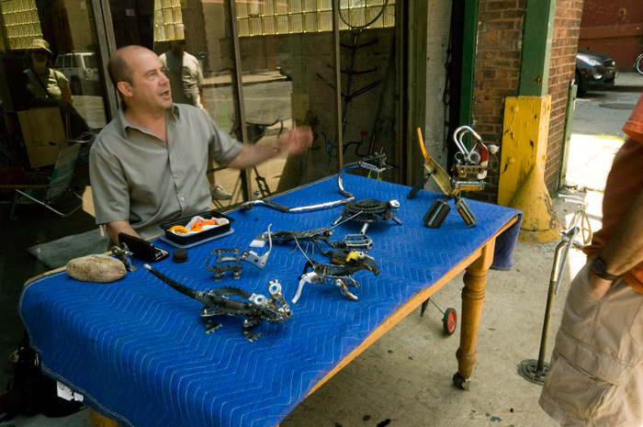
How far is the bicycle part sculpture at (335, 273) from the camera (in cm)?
162.2
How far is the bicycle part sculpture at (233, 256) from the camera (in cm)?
173.6
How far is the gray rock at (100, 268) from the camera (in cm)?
173.2
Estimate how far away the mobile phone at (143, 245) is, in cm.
188.9
